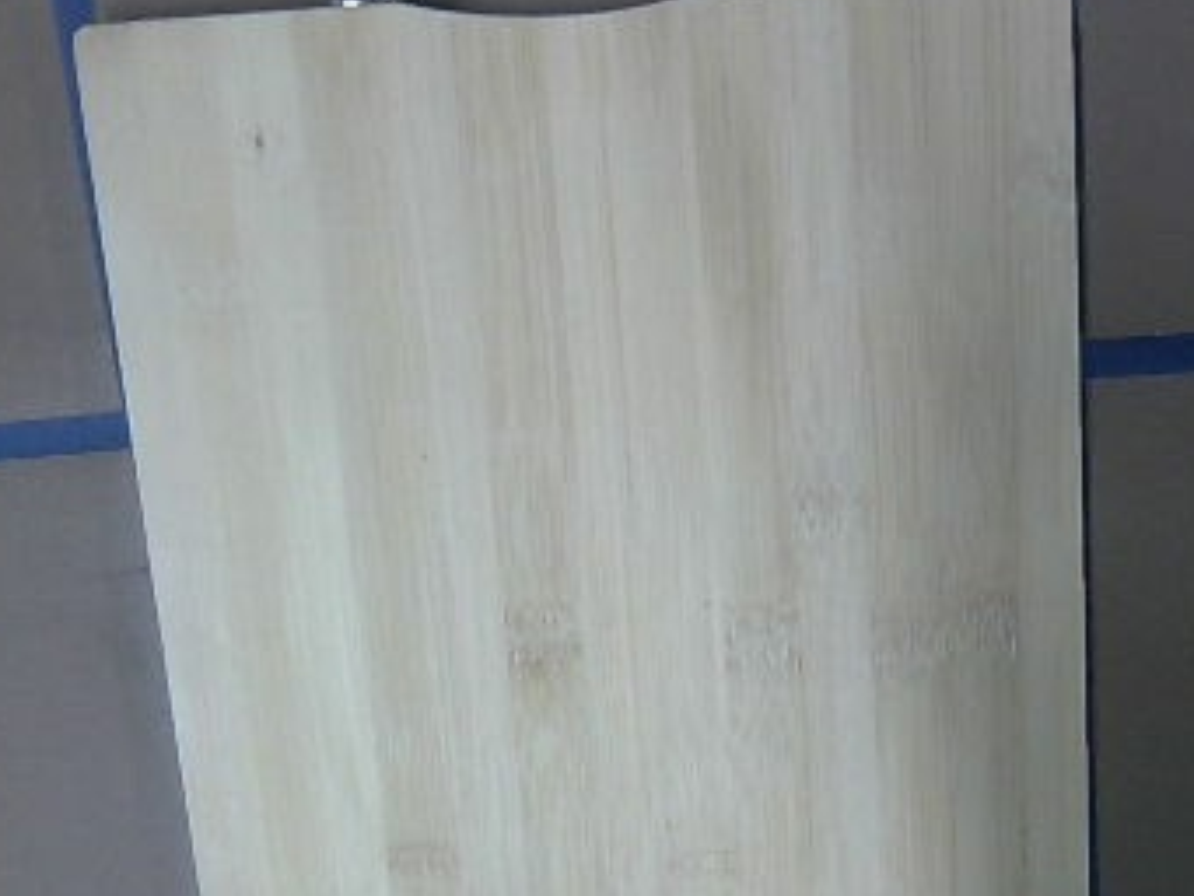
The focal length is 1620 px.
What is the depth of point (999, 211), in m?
0.392
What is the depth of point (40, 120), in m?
0.401
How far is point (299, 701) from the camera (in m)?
0.425
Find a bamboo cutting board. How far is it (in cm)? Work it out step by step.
Location: (600, 376)
Endpoints: (163, 624), (1080, 587)
Apparent size = sqrt((1080 - 163)**2 + (624 - 587)**2) = 918 px
Physical size ~ 23.8 cm
Depth = focal length * physical size / apparent size = 1620 * 23.8 / 918 = 42.0 cm
